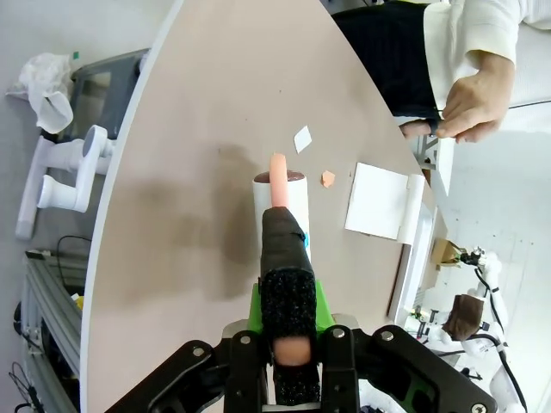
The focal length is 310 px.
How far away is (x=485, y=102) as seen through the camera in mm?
321

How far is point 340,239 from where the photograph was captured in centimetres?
45.3

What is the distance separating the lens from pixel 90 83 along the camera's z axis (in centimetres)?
81.8

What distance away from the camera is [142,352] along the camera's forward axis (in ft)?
0.68

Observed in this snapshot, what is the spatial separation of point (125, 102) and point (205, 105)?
509mm

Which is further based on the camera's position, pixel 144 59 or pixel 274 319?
pixel 144 59

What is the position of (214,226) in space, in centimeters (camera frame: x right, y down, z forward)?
(-5.4, 0.3, 24.8)

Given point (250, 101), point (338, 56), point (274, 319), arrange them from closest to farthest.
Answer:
point (274, 319)
point (250, 101)
point (338, 56)

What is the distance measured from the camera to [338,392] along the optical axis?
0.266 ft

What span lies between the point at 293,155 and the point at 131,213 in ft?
0.60

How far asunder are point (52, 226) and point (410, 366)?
101.9cm

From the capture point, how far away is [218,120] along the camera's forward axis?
0.23 meters

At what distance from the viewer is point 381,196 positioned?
1.491 feet

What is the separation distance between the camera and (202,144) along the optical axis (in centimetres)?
22.3

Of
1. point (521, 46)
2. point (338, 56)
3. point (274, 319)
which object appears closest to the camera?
point (274, 319)

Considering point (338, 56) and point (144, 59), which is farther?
point (144, 59)

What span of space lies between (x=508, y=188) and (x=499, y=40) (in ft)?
13.31

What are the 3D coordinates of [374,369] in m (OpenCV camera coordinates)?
(0.035, 0.055, 0.104)

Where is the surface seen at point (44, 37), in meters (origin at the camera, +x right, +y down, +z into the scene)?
(-0.741, -0.578, 0.634)

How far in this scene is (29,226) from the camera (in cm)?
70.0

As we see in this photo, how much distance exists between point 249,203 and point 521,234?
4.23 m

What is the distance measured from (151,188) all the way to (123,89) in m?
0.56

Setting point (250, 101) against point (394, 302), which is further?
point (394, 302)
